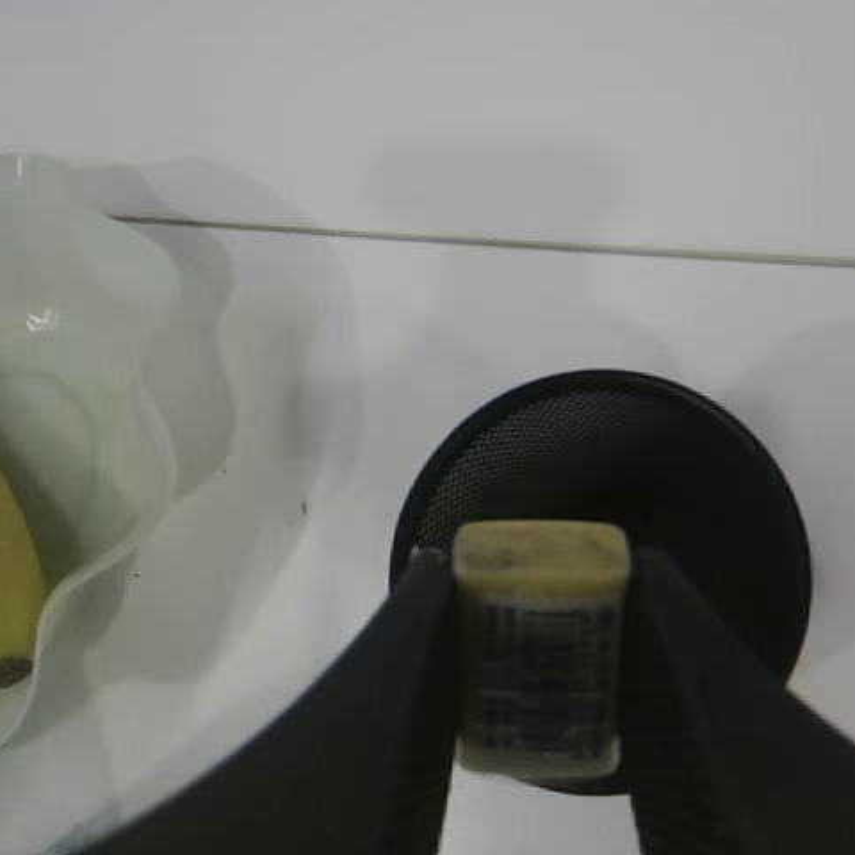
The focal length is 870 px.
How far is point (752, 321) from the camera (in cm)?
29.4
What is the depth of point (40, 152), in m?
0.383
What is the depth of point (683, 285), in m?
0.304
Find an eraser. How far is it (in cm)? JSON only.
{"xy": [540, 649], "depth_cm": 10.8}
